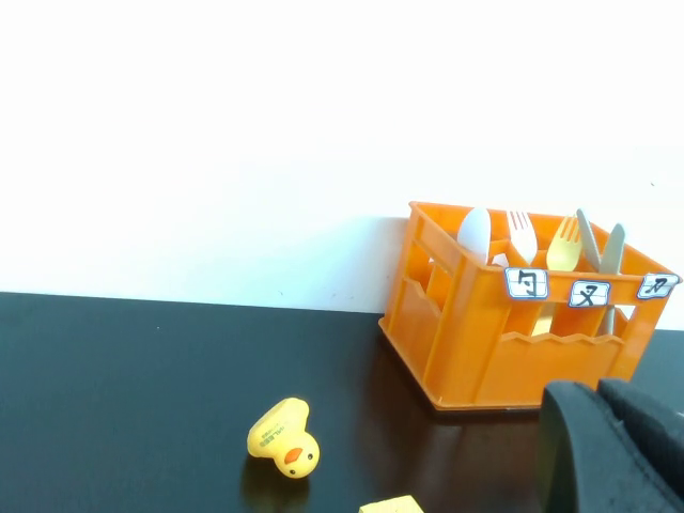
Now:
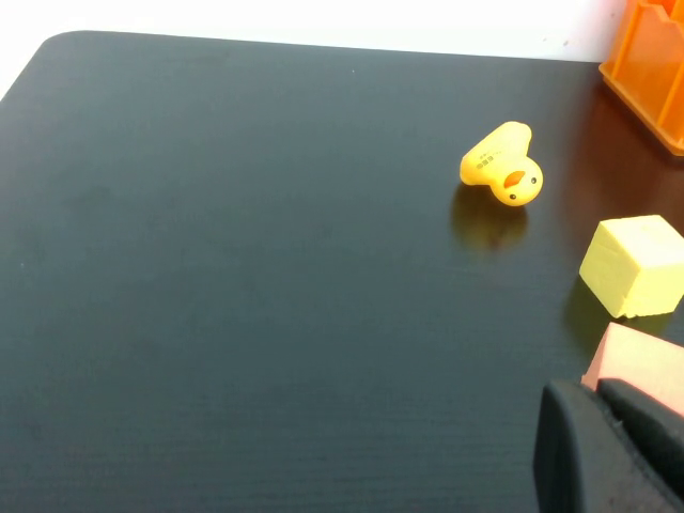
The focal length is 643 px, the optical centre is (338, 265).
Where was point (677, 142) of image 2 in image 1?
[437, 400]
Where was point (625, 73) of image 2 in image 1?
[397, 331]
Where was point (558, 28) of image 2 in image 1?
[344, 287]
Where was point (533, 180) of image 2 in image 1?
[310, 456]
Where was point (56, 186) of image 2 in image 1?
out of view
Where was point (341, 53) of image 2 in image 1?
[149, 307]
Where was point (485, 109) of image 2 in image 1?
[279, 366]
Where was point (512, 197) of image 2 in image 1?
[292, 472]
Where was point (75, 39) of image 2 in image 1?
out of view
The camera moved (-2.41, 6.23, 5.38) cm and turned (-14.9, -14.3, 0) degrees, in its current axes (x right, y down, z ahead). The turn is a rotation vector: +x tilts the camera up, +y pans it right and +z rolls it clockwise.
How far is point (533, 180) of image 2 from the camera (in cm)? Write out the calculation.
In image 1: (310, 456)
Lens distortion: small
With the camera's turn undone = (310, 456) rotated by (14.9, 14.3, 0) degrees = (471, 285)
Shift in y = 285 − 180 = 105 px
Pixels from centre = 285 − 265 = 20 px
Depth = (focal length × move down − pixels from centre × move ahead) / shift = (643 × 6.23 − 20 × 5.38) / 105 = (4005.89 − 107.6) / 105 = 3898.29 / 105 = 37.1 cm
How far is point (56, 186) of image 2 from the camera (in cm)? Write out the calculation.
In image 1: out of view, so can't triangulate
Estimated depth ≈ 37.3 cm
